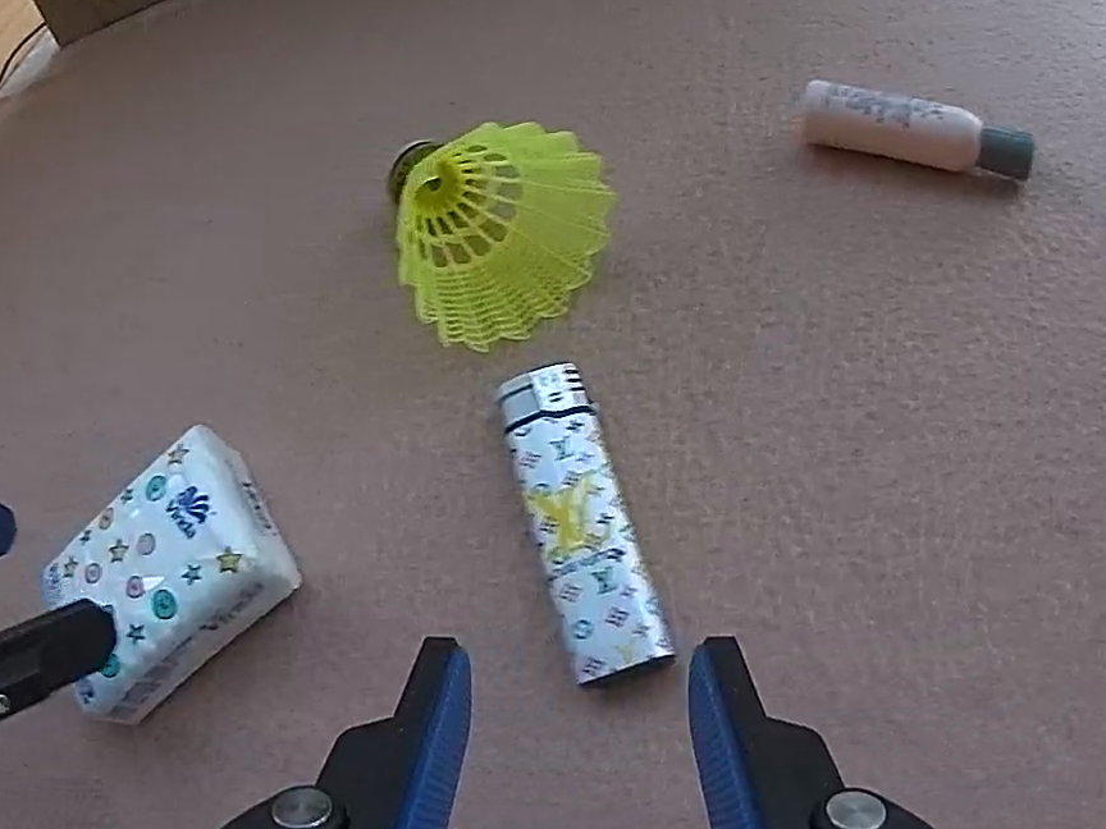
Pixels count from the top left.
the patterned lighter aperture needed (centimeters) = 2
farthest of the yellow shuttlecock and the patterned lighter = yellow shuttlecock
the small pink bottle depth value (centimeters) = 20
